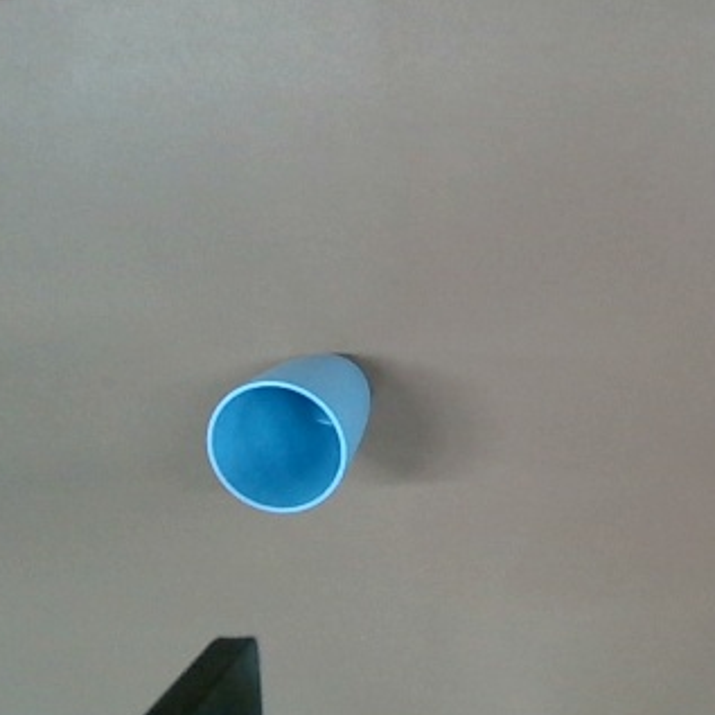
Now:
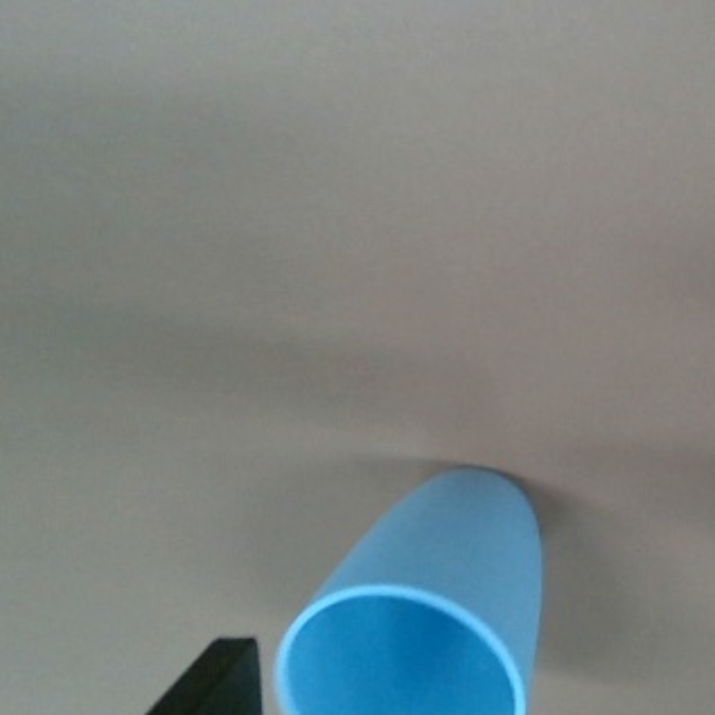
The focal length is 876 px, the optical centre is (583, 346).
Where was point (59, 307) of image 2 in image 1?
[56, 313]
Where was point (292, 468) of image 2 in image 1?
[215, 382]
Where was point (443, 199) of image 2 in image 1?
[267, 196]
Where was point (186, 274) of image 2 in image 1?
[128, 274]
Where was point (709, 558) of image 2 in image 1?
[476, 380]
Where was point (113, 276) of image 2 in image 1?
[86, 285]
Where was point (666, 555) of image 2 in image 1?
[451, 385]
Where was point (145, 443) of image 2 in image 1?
[122, 388]
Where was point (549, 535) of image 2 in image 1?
[378, 389]
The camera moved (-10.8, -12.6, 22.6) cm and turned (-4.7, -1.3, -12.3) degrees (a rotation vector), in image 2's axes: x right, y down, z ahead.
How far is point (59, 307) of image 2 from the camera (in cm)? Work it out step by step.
In image 1: (56, 313)
Lens distortion: small
Corrected for the turn = (56, 313) rotated by (4.7, 1.3, 12.3) degrees = (103, 132)
Parallax in y = 132 - 307 = -175 px
Pixels from centre = 132 - 346 = -214 px
Depth = (focal length × move down - pixels from centre × move ahead) / parallax = (876 × (-12.6) - (-214) × 22.6) / (-175) = (-11037.6 - (-4836.4)) / (-175) = -6201.2 / (-175) = 35.4 cm
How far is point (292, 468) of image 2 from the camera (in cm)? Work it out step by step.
In image 1: (215, 382)
Lens distortion: small
Corrected for the turn = (215, 382) rotated by (4.7, 1.3, 12.3) degrees = (245, 234)
Parallax in y = 234 - 468 = -234 px
Pixels from centre = 234 - 346 = -112 px
Depth = (focal length × move down - pixels from centre × move ahead) / parallax = (876 × (-12.6) - (-112) × 22.6) / (-234) = (-11037.6 - (-2531.2)) / (-234) = -8506.4 / (-234) = 36.4 cm
